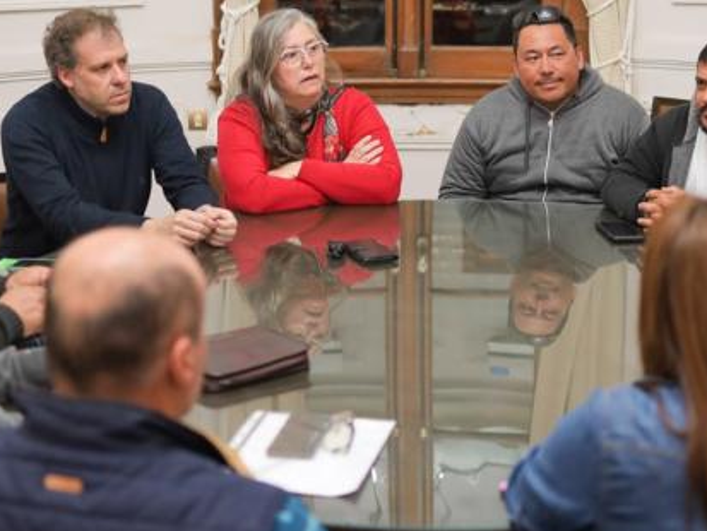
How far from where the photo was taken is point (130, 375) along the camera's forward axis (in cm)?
150

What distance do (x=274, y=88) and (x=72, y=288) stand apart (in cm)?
231

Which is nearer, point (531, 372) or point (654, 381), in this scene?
point (654, 381)

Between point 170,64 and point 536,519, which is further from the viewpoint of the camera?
point 170,64

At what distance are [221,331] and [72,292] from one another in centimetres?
114

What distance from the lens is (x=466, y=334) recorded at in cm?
261

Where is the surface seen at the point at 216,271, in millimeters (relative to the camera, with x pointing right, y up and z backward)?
(-304, -13, -3098)

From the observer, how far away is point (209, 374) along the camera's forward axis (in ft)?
7.55

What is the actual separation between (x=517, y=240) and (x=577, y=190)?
64cm

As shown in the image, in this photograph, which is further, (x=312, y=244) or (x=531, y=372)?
(x=312, y=244)

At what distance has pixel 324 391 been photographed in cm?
232

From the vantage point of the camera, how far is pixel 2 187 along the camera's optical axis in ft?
12.5

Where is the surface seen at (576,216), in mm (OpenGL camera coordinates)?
(589, 129, -3631)

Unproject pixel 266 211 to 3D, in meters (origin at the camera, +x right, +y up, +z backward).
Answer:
(-0.23, 0.14, -3.64)

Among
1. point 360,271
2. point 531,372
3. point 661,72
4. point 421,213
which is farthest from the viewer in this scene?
point 661,72

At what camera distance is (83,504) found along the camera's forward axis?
1405 millimetres

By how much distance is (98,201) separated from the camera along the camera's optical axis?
12.3ft

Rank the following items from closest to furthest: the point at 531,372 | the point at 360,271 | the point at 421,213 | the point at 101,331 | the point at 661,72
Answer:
the point at 101,331
the point at 531,372
the point at 360,271
the point at 421,213
the point at 661,72

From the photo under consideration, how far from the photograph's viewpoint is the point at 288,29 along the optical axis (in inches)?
146

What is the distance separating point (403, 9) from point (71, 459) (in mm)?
4643

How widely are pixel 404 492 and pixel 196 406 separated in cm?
45

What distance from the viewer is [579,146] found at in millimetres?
3962

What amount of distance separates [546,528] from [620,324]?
101cm
